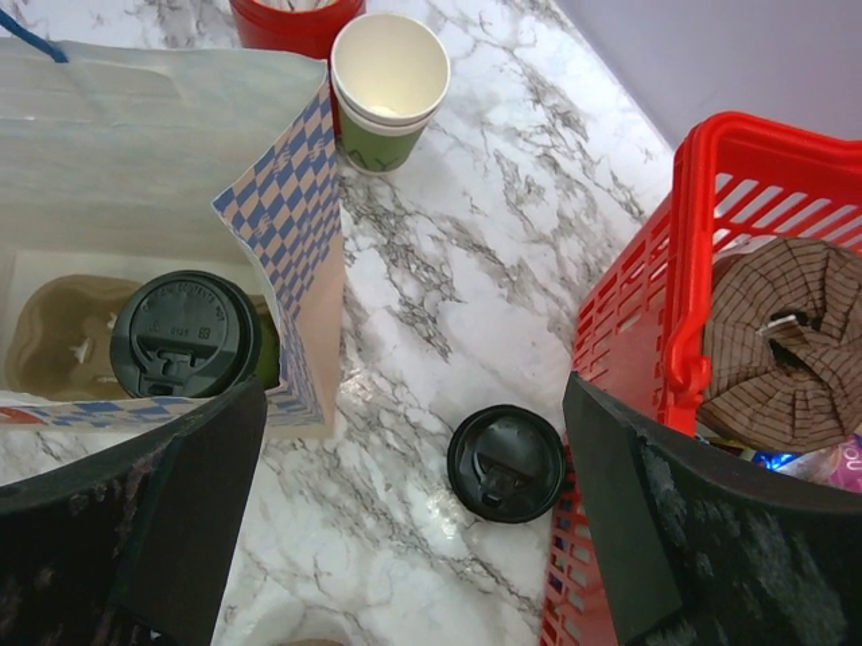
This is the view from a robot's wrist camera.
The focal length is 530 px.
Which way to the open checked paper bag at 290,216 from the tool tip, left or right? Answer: left
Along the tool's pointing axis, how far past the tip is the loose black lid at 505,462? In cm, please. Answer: 11.0 cm
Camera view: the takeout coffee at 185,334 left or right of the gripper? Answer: left
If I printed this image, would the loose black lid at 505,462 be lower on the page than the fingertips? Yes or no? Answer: yes
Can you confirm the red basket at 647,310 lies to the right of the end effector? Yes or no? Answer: yes
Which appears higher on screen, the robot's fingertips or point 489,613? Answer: the robot's fingertips
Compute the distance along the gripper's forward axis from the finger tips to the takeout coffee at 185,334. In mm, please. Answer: 119 mm
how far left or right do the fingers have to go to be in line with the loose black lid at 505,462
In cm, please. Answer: right 6.5 cm
